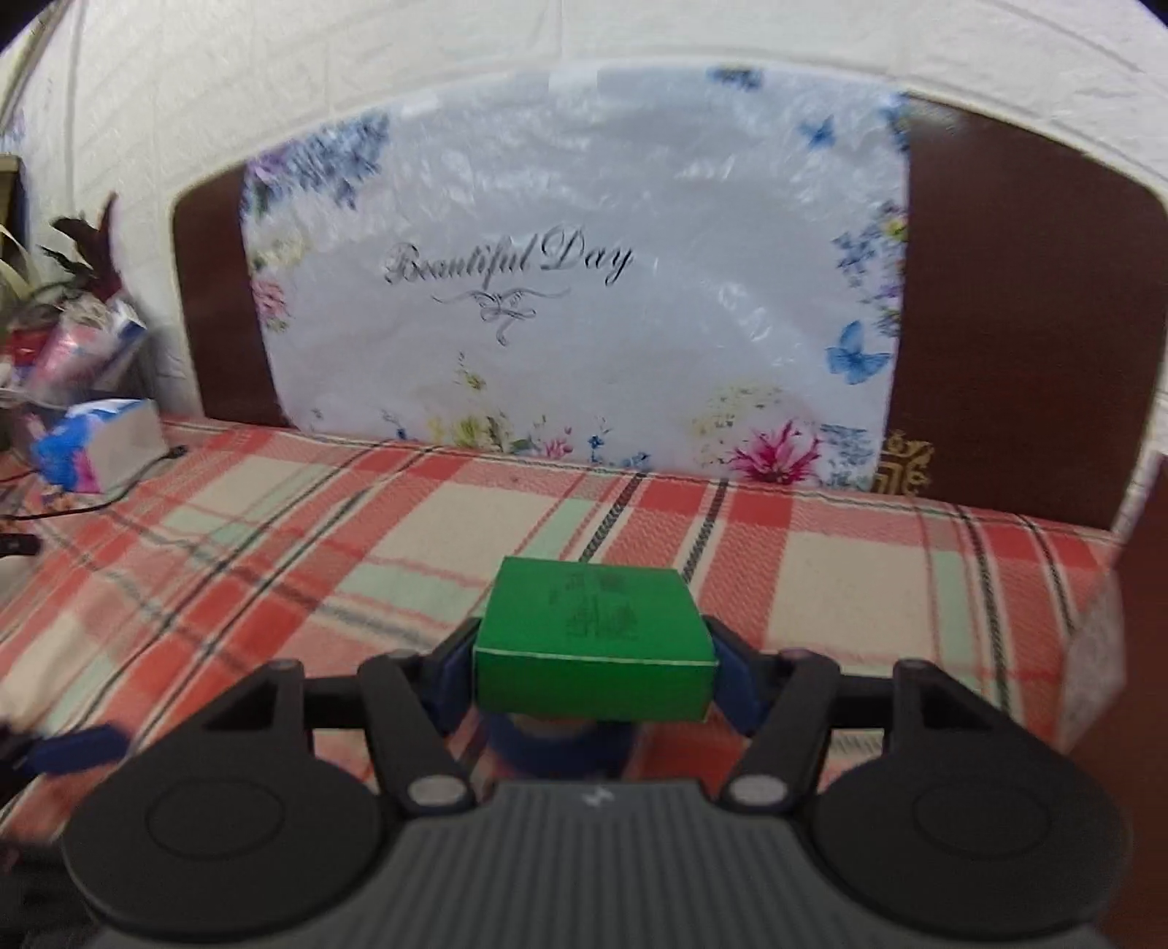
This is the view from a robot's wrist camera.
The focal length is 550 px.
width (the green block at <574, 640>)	53 millimeters
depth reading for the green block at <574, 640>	119 millimeters
